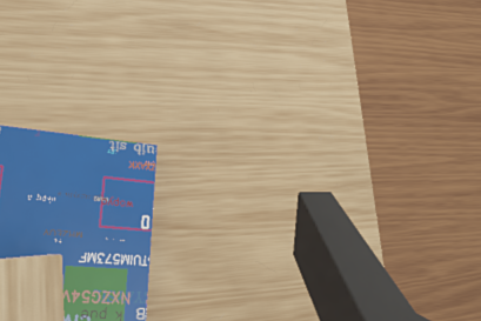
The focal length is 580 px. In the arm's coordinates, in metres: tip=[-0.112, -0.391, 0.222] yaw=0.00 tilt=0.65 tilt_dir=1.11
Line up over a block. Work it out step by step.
Block: at (27, 294)
Where the gripper would land if it went straight down: (17, 241)
Gap right in the image ≈ 0.002 m
Gap up in the image ≈ -0.032 m
Image right, in the arm's axes = (cos(yaw), sin(yaw)) = (cos(0.00), sin(0.00)) = (1.000, 0.000)
Image up, in the arm's axes = (-sin(yaw), cos(yaw)) = (0.000, 1.000)
Move = gap right × image right + gap up × image up = 0.002 × (1.000, 0.000) + (-0.032) × (0.000, 1.000) = (0.002, -0.032) m
Target = tip + move = (-0.112, -0.391) + (0.002, -0.032) = (-0.110, -0.423) m
Distance to move = √(0.002² + (-0.032)²) = 0.032 m
Already lined up (within 0.02 m)? 0.032 ≥ 0.02, so no
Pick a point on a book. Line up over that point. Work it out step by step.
Book: at (27, 215)
Where the gripper would land if it went straight down: (17, 241)
Gap right in the image ≈ 0.006 m
Gap up in the image ≈ 0.018 m
Image right, in the arm's axes = (cos(yaw), sin(yaw)) = (cos(0.00), sin(0.00)) = (1.000, 0.000)
Image up, in the arm's axes = (-sin(yaw), cos(yaw)) = (0.000, 1.000)
Move = gap right × image right + gap up × image up = 0.006 × (1.000, 0.000) + 0.018 × (0.000, 1.000) = (0.006, 0.018) m
Target = tip + move = (-0.112, -0.391) + (0.006, 0.018) = (-0.106, -0.373) m
Distance to move = √(0.006² + 0.018²) = 0.019 m
Already lined up (within 0.02 m)? 0.019 < 0.02, so yes
